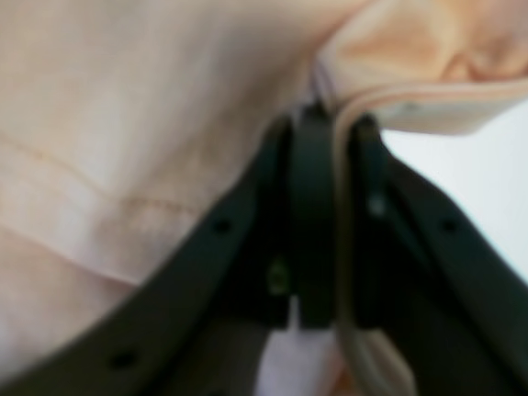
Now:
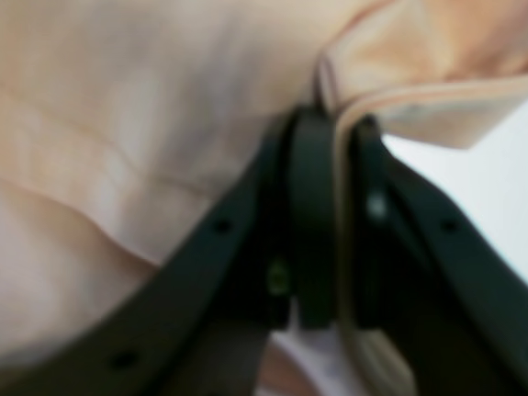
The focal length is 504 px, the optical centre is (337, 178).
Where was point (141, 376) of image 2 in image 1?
on the gripper
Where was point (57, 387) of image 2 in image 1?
on the gripper
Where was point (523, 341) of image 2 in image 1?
on the gripper
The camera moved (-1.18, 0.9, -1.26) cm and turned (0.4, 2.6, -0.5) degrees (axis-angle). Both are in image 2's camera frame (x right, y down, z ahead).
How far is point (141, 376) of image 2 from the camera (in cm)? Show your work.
In image 1: it moves with the camera, so can't triangulate
Depth by eye ~ 5.5 cm
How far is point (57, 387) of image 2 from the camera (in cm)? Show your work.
In image 1: it moves with the camera, so can't triangulate
Depth by eye ~ 5.3 cm
